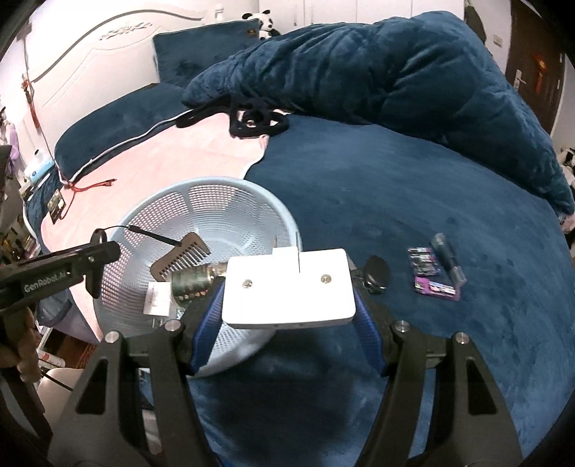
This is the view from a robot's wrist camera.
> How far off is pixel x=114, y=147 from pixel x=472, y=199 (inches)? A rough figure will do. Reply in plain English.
Measured point to point, pixel x=472, y=199 and pixel x=114, y=147 are 39 in apart.
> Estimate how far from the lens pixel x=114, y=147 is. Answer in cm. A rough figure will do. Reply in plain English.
Pixel x=114, y=147 appears at a camera distance of 50 cm.
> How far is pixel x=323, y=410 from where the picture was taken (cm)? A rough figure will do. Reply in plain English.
Measured from the camera, pixel x=323, y=410 is 17 cm away.
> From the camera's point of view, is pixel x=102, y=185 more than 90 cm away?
No.
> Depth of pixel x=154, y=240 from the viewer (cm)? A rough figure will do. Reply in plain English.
From the viewpoint of this photo, pixel x=154, y=240 is 30 cm away.
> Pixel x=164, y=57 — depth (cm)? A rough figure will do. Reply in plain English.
In camera coordinates, pixel x=164, y=57 has a depth of 71 cm.
